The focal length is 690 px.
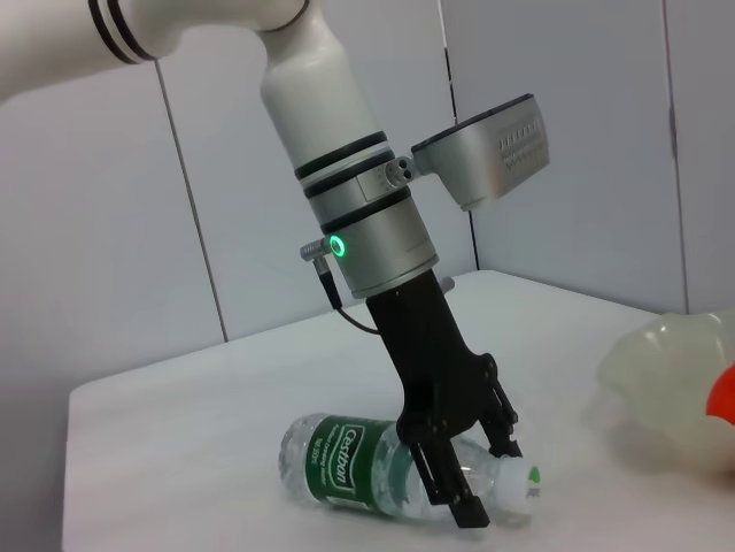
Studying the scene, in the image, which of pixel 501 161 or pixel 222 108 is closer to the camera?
pixel 501 161

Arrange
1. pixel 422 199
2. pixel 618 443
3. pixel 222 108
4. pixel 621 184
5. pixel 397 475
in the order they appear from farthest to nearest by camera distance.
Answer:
pixel 422 199 → pixel 222 108 → pixel 621 184 → pixel 618 443 → pixel 397 475

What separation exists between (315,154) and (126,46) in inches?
4.87

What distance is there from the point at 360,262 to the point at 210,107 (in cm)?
56.4

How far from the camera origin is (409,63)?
3.207 feet

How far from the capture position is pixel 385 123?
98.1cm

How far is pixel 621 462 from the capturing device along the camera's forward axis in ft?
1.593

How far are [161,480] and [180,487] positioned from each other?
0.027 m

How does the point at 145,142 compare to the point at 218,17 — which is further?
the point at 145,142

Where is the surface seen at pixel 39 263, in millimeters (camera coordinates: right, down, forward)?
(-396, -16, 830)

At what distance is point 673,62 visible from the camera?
25.61 inches

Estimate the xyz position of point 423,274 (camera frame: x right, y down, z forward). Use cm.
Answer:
(2.7, -0.2, 39.4)

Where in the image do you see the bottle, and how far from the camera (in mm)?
(356, 454), 453 mm

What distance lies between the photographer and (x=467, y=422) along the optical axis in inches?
15.75

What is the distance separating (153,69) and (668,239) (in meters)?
0.619

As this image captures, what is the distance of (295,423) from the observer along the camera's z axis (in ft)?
1.649

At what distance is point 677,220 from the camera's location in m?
0.701

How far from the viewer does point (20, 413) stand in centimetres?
85.1
